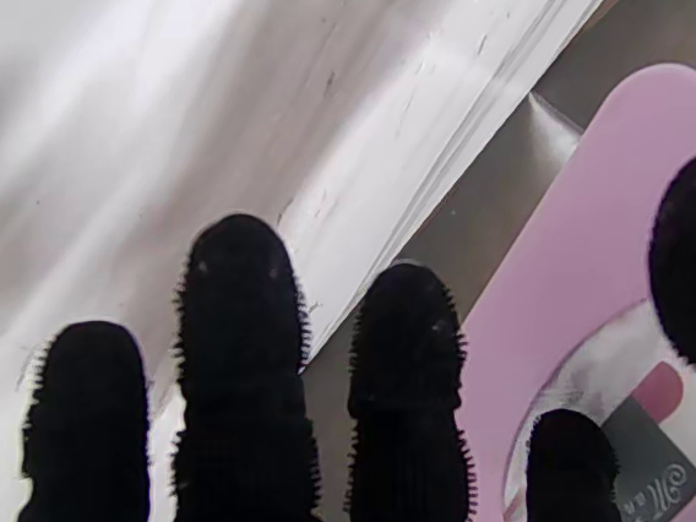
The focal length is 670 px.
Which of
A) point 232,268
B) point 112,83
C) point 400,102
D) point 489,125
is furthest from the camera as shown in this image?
point 489,125

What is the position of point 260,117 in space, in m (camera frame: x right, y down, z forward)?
(-0.027, -0.045, 0.218)

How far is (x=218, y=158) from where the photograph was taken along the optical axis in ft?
0.698

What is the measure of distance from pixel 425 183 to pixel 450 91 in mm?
102

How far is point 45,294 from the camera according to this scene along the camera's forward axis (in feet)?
0.599

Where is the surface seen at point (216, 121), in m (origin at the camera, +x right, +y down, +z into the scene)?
(-0.037, -0.039, 0.198)

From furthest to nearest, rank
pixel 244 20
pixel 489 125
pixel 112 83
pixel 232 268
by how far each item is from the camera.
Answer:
pixel 489 125 → pixel 244 20 → pixel 112 83 → pixel 232 268

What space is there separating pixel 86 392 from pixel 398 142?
0.914 ft

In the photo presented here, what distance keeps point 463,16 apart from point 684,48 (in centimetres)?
35.9

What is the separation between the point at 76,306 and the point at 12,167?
0.207 ft

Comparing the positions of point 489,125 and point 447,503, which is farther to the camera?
point 489,125

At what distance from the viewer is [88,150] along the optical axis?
6.36 inches

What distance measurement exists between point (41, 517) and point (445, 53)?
281 millimetres

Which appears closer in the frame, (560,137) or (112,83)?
(112,83)

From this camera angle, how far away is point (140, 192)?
0.620ft

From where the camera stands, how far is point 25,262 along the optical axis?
0.167 meters

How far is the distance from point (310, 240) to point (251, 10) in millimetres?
170

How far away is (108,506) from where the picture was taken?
0.097 metres

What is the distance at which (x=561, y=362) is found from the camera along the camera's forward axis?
16.4 centimetres

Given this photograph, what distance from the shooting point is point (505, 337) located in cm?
17.6

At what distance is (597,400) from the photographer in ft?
0.519

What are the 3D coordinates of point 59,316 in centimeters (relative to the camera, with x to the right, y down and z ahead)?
(-8.2, 1.6, 19.5)

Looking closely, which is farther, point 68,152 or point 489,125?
point 489,125
